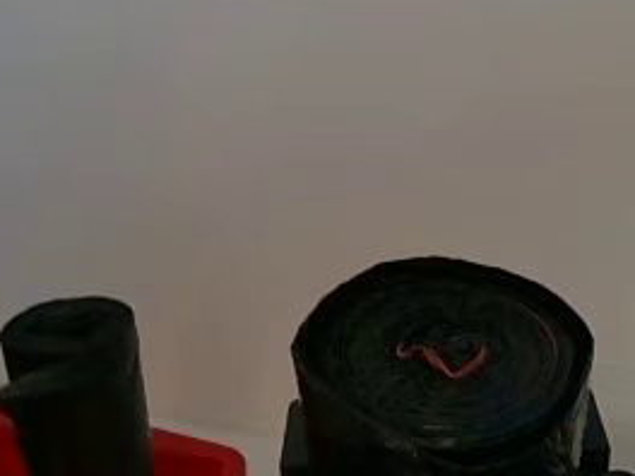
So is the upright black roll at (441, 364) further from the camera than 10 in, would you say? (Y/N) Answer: N
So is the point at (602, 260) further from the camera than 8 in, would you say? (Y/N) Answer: Y
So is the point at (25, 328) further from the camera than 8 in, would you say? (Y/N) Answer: Y
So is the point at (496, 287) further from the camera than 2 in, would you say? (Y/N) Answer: Y
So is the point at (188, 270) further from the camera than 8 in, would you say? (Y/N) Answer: Y
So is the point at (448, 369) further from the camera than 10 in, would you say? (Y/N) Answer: N
